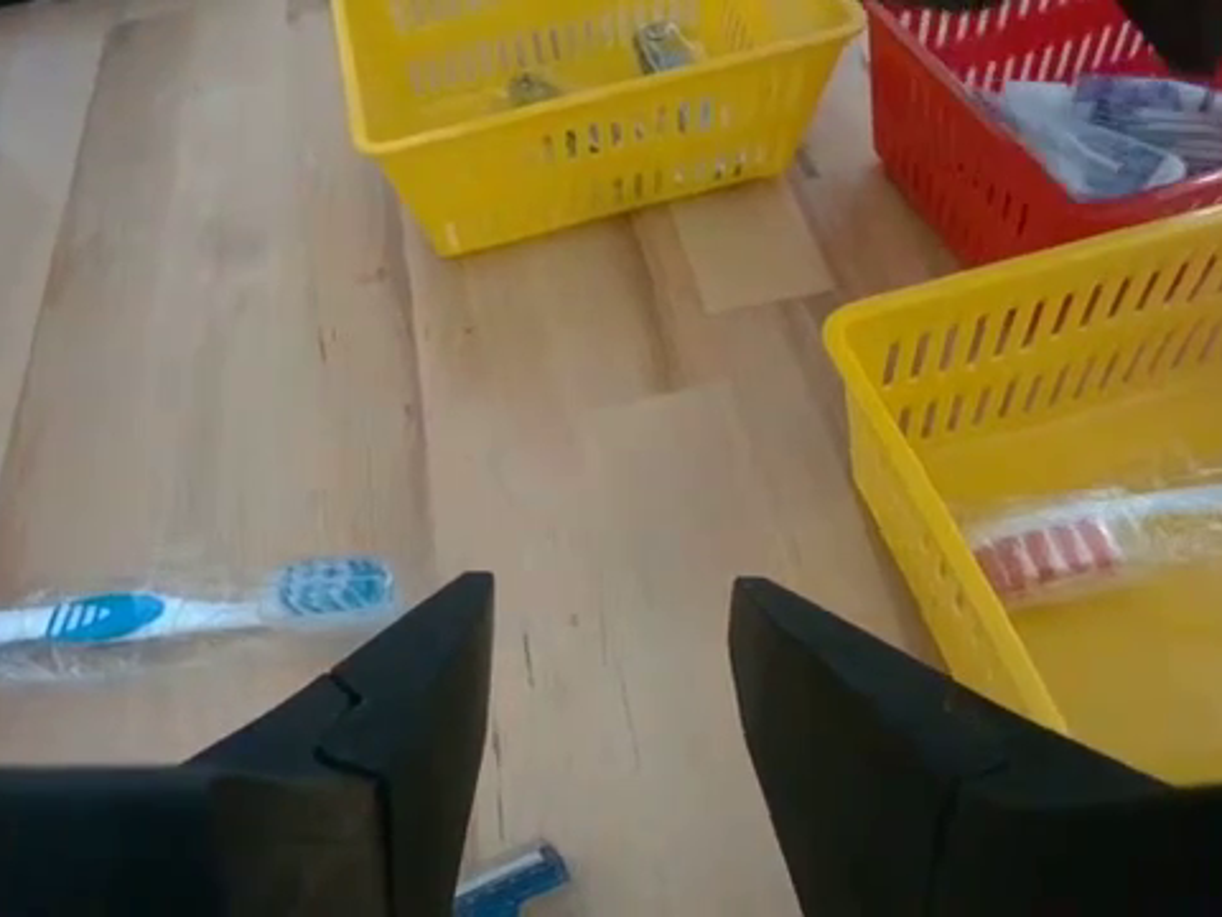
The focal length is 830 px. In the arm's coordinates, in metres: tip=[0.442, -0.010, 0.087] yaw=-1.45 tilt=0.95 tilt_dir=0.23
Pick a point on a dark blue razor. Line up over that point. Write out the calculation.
Dark blue razor: pixel (505, 877)
Where the gripper would land: (655, 777)
Gap right in the image ≈ -0.032 m
Gap up in the image ≈ -0.022 m
Image right, in the arm's axes = (cos(yaw), sin(yaw)) = (cos(-1.45), sin(-1.45)) = (0.121, -0.993)
Image up, in the arm's axes = (-sin(yaw), cos(yaw)) = (0.993, 0.121)
Move = gap right × image right + gap up × image up = -0.032 × (0.121, -0.993) + (-0.022) × (0.993, 0.121) = (-0.026, 0.029) m
Target = tip + move = (0.442, -0.010) + (-0.026, 0.029) = (0.416, 0.019) m
Length of the move = √((-0.026)² + 0.029²) = 0.039 m
Lined up before moving (within 0.02 m)? 0.039 ≥ 0.02, so no
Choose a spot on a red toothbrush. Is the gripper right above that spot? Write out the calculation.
Red toothbrush: pixel (1169, 520)
Where the gripper would land: (655, 777)
Gap right in the image ≈ 0.115 m
Gap up in the image ≈ 0.043 m
Image right, in the arm's axes = (cos(yaw), sin(yaw)) = (cos(-1.45), sin(-1.45)) = (0.121, -0.993)
Image up, in the arm's axes = (-sin(yaw), cos(yaw)) = (0.993, 0.121)
Move = gap right × image right + gap up × image up = 0.115 × (0.121, -0.993) + 0.043 × (0.993, 0.121) = (0.057, -0.109) m
Target = tip + move = (0.442, -0.010) + (0.057, -0.109) = (0.499, -0.119) m
Length of the move = √(0.057² + (-0.109)²) = 0.123 m
Lined up (within 0.02 m)? 0.123 ≥ 0.02, so no
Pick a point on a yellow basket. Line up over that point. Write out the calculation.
Yellow basket: pixel (940, 383)
Where the gripper would land: (655, 777)
Gap right in the image ≈ 0.074 m
Gap up in the image ≈ 0.082 m
Image right, in the arm's axes = (cos(yaw), sin(yaw)) = (cos(-1.45), sin(-1.45)) = (0.121, -0.993)
Image up, in the arm's axes = (-sin(yaw), cos(yaw)) = (0.993, 0.121)
Move = gap right × image right + gap up × image up = 0.074 × (0.121, -0.993) + 0.082 × (0.993, 0.121) = (0.090, -0.064) m
Target = tip + move = (0.442, -0.010) + (0.090, -0.064) = (0.532, -0.074) m
Length of the move = √(0.090² + (-0.064)²) = 0.110 m
Lined up before moving (within 0.02 m)? 0.110 ≥ 0.02, so no
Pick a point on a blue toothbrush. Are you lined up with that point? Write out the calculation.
Blue toothbrush: pixel (100, 615)
Where the gripper would land: (655, 777)
Gap right in the image ≈ -0.144 m
Gap up in the image ≈ 0.042 m
Image right, in the arm's axes = (cos(yaw), sin(yaw)) = (cos(-1.45), sin(-1.45)) = (0.121, -0.993)
Image up, in the arm's axes = (-sin(yaw), cos(yaw)) = (0.993, 0.121)
Move = gap right × image right + gap up × image up = -0.144 × (0.121, -0.993) + 0.042 × (0.993, 0.121) = (0.024, 0.148) m
Target = tip + move = (0.442, -0.010) + (0.024, 0.148) = (0.466, 0.138) m
Length of the move = √(0.024² + 0.148²) = 0.150 m
Lined up (within 0.02 m)? 0.150 ≥ 0.02, so no
